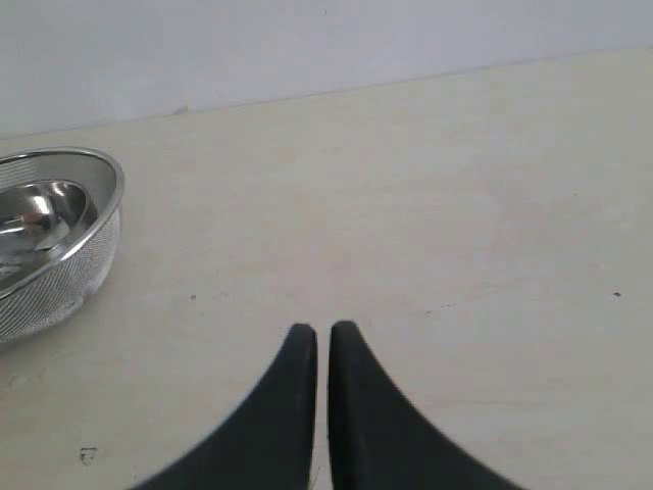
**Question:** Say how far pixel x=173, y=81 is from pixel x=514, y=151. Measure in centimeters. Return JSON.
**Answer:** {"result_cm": 42.3}

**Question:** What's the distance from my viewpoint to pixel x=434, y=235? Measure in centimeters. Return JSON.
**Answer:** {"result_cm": 38.8}

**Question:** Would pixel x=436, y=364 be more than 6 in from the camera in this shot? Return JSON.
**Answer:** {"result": true}

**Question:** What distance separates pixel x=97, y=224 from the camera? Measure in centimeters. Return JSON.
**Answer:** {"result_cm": 34.3}

